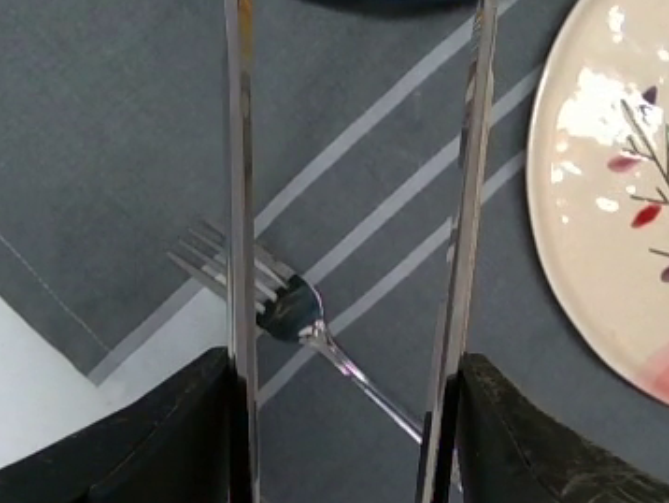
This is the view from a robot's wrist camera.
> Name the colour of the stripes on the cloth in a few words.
Light grey
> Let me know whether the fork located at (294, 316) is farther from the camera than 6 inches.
yep
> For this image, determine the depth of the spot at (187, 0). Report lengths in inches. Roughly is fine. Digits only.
11
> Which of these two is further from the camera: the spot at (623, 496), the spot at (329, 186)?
spot at (329, 186)
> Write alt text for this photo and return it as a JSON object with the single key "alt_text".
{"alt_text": "A metal fork lies on a striped grey cloth near a decorated cream plate, seen between the fingers of a gripper."}
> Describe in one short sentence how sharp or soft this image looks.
The image is somewhat soft and grainy, with little fine detail.
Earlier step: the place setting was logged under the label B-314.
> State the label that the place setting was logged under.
B-314
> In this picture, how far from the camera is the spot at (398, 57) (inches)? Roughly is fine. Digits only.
11
